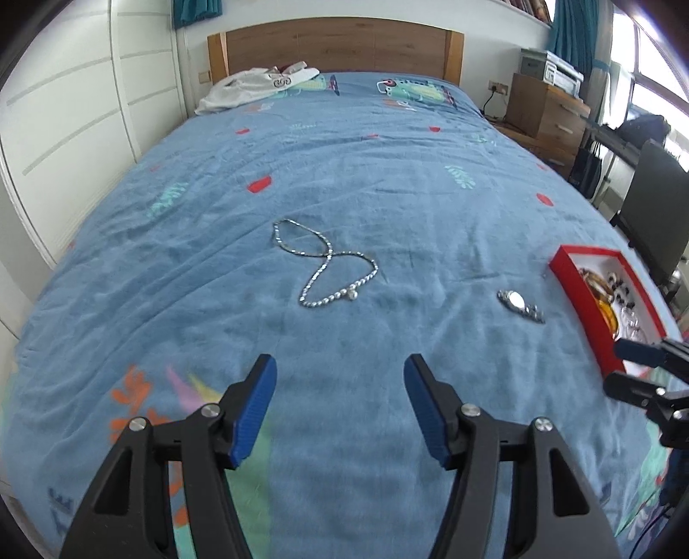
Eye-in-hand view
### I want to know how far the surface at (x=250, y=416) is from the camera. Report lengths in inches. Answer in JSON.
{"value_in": 3.1}

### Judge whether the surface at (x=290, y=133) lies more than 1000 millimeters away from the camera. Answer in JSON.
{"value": false}

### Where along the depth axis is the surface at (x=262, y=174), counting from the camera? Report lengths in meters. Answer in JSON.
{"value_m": 0.392}

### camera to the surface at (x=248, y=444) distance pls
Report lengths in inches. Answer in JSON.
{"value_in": 2.8}

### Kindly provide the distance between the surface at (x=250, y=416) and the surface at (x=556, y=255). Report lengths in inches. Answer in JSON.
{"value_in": 15.0}

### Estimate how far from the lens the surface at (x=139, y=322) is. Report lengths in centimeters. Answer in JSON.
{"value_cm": 21.8}

